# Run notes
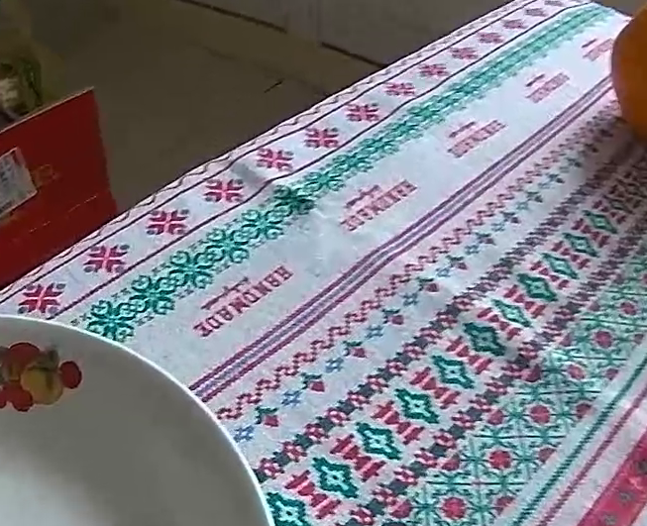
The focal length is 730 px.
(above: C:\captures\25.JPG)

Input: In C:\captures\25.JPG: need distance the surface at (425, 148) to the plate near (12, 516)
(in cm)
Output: 22.6 centimetres.
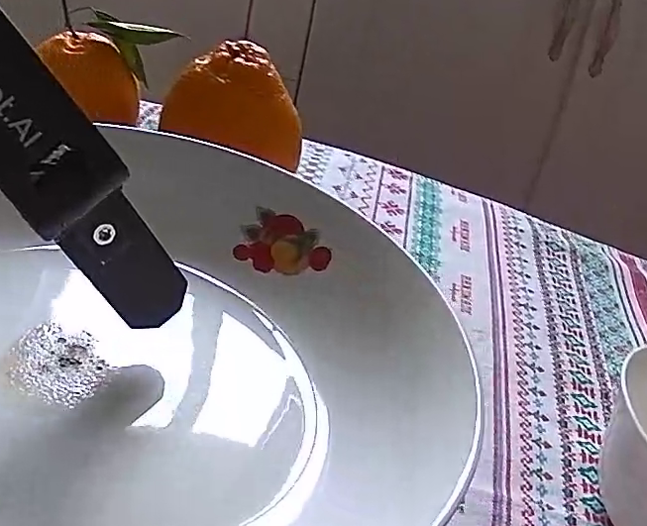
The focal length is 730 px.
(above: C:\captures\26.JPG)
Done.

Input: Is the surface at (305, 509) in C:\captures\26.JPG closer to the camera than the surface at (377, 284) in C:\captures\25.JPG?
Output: Yes.
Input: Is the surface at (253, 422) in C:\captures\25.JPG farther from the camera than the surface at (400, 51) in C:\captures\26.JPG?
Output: No.
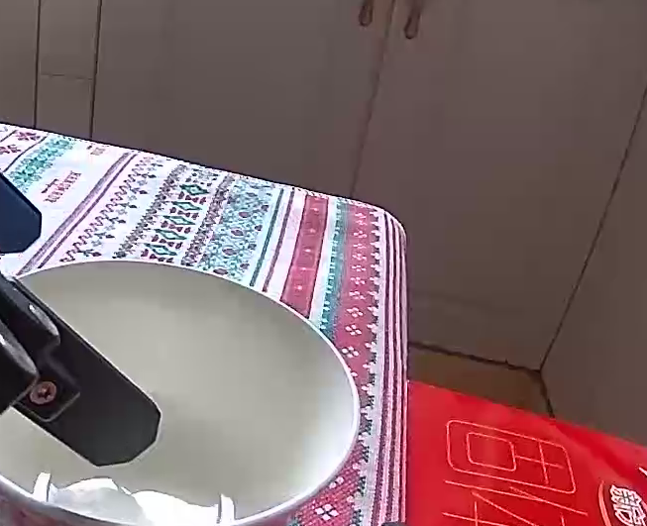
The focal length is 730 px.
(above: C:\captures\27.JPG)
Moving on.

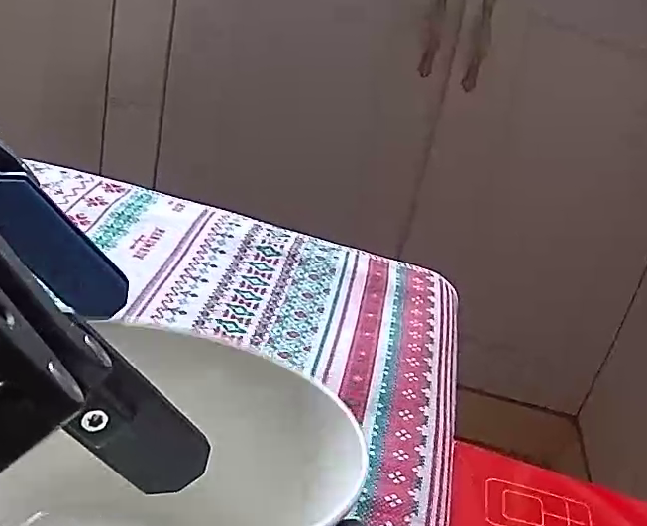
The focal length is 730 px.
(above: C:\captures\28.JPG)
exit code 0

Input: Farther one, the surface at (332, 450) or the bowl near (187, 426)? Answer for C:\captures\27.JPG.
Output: The bowl near (187, 426).
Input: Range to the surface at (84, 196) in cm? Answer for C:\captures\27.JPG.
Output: 38.2 centimetres.
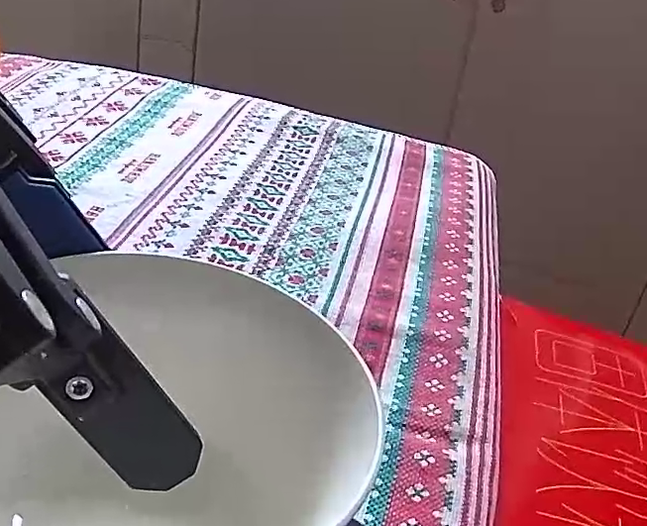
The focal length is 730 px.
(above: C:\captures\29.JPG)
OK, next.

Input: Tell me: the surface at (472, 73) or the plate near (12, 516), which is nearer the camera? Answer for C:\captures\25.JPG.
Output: The plate near (12, 516).
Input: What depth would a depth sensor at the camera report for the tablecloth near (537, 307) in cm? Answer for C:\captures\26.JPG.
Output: 42.3 centimetres.
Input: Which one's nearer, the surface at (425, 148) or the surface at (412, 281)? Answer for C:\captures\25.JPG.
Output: The surface at (412, 281).
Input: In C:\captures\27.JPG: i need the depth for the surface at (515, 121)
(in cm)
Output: 99.7 centimetres.
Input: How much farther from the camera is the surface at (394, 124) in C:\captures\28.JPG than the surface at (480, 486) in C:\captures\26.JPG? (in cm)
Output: 73.6 centimetres.
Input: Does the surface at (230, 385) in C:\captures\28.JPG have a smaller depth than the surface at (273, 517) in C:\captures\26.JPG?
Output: No.
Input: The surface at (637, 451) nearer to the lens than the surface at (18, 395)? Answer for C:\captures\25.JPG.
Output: No.
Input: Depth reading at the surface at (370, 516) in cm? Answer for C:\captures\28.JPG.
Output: 28.2 centimetres.
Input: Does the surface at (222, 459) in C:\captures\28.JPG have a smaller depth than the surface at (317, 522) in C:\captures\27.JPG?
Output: Yes.
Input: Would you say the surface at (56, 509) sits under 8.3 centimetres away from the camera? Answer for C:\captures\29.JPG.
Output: No.
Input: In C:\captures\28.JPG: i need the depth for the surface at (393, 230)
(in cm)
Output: 109.0 centimetres.
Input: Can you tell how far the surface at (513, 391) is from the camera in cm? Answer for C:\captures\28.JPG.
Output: 118.6 centimetres.
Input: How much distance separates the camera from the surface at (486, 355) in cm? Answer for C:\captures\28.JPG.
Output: 116.2 centimetres.
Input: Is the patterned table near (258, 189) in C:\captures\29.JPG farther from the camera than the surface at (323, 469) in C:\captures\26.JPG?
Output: Yes.
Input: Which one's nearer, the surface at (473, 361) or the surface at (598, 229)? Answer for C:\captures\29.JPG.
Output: The surface at (473, 361).
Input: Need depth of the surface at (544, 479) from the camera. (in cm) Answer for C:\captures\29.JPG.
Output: 25.4 centimetres.
